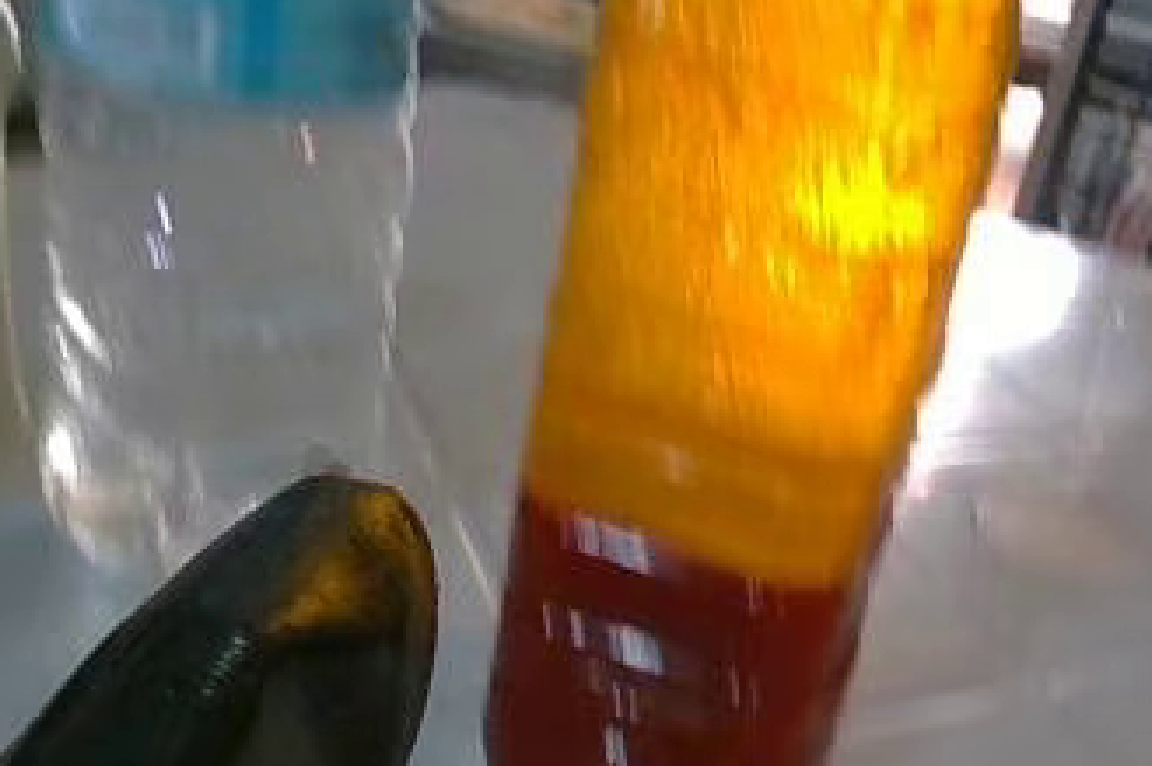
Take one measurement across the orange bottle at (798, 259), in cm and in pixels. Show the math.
Actual span ≈ 5.5 cm
Endpoints: (564, 224), (955, 284)
Span in the image = √((955 - 564)² + (284 - 224)²) = 396 px
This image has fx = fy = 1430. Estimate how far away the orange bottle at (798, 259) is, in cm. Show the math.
Distance from the camera = focal length · actual span / span in the image = 1430 · 5.5 / 396 = 19.9 cm
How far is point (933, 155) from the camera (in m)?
0.19
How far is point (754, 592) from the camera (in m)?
0.21
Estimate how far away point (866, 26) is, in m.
0.18
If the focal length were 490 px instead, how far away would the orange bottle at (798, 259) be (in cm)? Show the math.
Distance from the camera = focal length · actual span / span in the image = 490 · 5.5 / 396 = 6.8 cm
